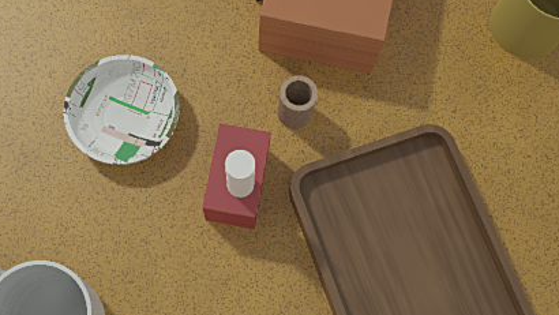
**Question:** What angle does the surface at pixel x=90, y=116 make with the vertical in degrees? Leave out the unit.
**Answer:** 63

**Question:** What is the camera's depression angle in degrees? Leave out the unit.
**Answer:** 73

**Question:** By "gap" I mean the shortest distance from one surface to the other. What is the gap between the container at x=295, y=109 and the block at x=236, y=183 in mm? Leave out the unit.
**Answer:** 27

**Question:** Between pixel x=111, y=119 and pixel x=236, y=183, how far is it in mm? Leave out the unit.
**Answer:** 172

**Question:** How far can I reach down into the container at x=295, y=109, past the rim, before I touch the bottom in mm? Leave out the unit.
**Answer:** 47

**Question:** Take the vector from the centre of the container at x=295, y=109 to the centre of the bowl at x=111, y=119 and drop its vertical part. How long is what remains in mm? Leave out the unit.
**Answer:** 156

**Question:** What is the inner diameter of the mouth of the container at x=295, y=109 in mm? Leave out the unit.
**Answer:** 23

